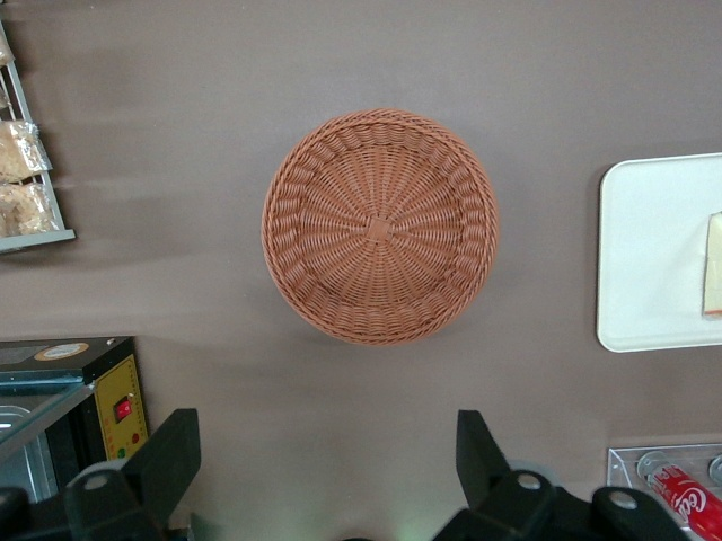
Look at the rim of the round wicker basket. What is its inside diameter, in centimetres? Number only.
27.2
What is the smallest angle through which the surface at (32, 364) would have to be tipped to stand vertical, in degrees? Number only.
2
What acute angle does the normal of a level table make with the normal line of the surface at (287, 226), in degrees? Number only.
53
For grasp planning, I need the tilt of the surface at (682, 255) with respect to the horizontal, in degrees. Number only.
0
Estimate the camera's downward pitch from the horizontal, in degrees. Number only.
79
